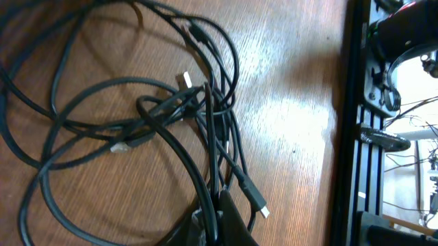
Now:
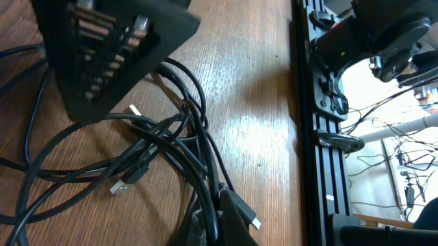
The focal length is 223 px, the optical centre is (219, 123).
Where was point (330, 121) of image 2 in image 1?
[376, 116]
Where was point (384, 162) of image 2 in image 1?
[415, 164]
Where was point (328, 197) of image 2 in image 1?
[360, 194]
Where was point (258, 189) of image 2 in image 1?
[289, 175]
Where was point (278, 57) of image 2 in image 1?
[330, 39]
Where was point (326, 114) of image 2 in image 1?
[372, 108]
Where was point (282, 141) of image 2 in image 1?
[321, 130]
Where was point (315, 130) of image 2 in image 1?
[358, 123]
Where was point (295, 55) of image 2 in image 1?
[348, 38]
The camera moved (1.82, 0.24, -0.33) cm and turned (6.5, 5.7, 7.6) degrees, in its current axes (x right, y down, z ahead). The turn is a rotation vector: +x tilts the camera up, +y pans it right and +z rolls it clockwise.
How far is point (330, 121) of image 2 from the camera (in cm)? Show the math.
Match in image 1: (376, 116)
Lens distortion: small
Without the rotation = (376, 116) rotated by (-6.5, -5.7, -7.6) degrees = (344, 123)
Parallax in x = 344 - 330 = 14 px
Pixels from centre = 344 - 219 = 125 px
Depth = (focal length * move right - pixels from centre * move ahead) / parallax = (223 * 1.82 - 125 * (-0.33)) / 14 = (405.86 - (-41.25)) / 14 = 447.11 / 14 = 31.9 cm
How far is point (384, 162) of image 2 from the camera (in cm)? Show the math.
Match in image 1: (415, 164)
Lens distortion: small
Without the rotation = (415, 164) rotated by (-6.5, -5.7, -7.6) degrees = (387, 163)
Parallax in x = 387 - 384 = 3 px, too small to triangulate
Depth ≈ 185.3 cm
